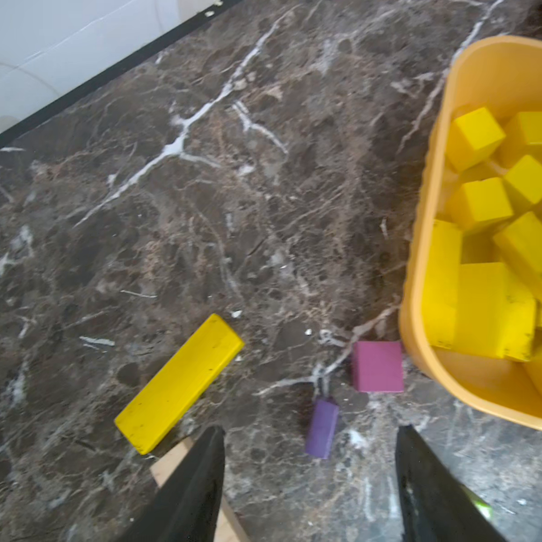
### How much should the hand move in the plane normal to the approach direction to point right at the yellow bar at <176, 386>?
3.5 inches to the left, then 2.8 inches down

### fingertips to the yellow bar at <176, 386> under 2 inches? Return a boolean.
False

